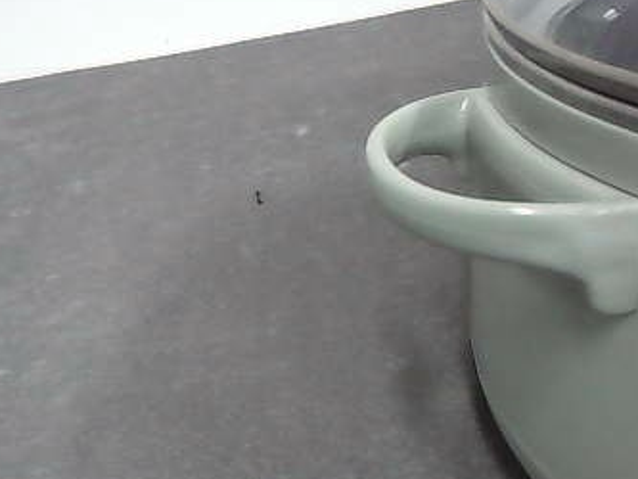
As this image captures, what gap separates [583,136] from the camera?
0.18m

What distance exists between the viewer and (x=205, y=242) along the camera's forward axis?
44.8 cm

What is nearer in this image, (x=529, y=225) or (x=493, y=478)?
(x=529, y=225)

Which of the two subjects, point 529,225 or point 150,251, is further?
point 150,251

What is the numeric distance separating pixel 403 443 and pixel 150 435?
0.10 meters

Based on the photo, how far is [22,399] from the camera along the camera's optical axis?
0.35 meters

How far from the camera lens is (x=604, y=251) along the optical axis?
0.574 feet

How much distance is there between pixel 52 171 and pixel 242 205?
6.22 inches

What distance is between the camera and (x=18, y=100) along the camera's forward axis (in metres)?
0.71

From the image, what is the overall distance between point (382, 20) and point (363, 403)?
0.48 metres

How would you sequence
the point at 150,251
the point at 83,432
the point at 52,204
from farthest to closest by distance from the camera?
the point at 52,204 → the point at 150,251 → the point at 83,432

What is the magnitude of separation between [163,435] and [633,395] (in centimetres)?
18.4

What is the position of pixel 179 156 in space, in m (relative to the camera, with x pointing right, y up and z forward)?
(-0.089, 0.053, 0.553)

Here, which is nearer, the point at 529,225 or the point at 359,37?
the point at 529,225

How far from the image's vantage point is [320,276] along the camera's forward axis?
0.40 meters

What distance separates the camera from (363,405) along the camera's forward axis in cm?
32.2

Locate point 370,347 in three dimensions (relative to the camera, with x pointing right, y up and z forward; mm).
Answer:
(21, -44, 353)

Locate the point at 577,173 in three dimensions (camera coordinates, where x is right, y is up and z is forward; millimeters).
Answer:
(53, 13, 186)

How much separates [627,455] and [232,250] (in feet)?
0.87

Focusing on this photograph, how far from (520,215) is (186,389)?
201 mm

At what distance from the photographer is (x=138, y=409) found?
1.101ft

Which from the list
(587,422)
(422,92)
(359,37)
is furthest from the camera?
(359,37)

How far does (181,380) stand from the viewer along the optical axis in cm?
34.9
